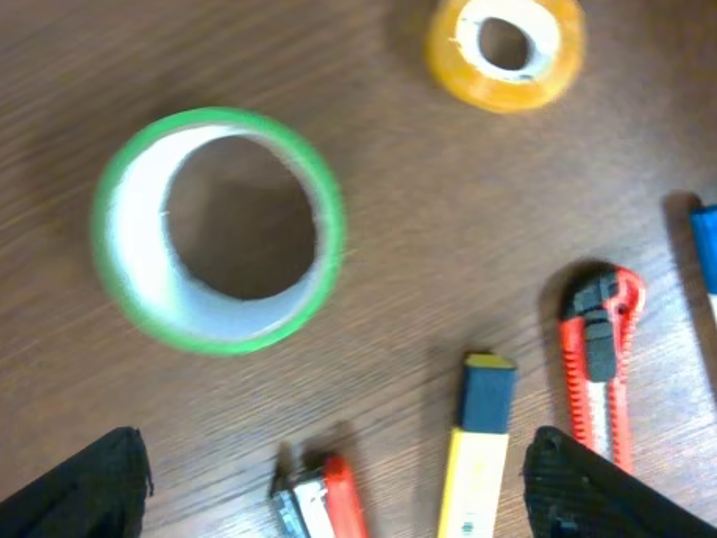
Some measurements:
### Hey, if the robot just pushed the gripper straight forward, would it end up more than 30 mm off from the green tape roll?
yes

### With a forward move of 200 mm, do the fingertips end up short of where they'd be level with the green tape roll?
no

